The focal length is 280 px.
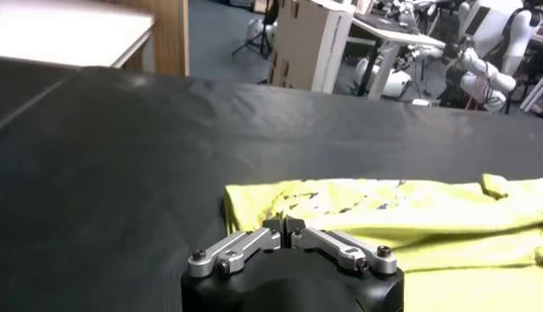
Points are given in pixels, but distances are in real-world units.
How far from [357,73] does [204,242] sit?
3.099m

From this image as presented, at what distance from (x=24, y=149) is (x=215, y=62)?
2.774 m

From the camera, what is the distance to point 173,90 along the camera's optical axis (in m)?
0.497

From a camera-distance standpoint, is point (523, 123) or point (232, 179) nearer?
point (232, 179)

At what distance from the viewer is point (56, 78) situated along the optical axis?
46.2cm

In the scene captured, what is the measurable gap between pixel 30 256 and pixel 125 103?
27.0cm

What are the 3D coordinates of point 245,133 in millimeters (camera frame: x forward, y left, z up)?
(425, 40, 35)

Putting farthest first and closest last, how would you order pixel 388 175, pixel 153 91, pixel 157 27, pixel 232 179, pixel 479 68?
1. pixel 479 68
2. pixel 157 27
3. pixel 153 91
4. pixel 388 175
5. pixel 232 179

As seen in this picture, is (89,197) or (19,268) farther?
(89,197)

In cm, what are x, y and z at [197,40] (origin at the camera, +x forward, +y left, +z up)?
(339.2, 91.5, 142.3)

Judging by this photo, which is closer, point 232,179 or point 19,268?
point 19,268

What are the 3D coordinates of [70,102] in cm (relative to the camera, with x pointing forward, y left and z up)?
(41.4, 30.2, 8.2)

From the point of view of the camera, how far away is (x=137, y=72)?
53.1 cm

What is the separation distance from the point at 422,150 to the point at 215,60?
9.177 feet

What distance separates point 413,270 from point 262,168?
202 mm

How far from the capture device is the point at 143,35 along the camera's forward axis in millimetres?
851

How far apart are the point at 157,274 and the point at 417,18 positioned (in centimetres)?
319.8

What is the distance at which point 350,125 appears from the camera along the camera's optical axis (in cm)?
50.3

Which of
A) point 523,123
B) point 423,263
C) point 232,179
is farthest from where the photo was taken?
point 523,123

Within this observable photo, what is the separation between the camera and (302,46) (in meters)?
1.340

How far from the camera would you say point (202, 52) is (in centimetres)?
306.7

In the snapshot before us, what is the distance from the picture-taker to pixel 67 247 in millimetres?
236

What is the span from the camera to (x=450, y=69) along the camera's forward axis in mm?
2001
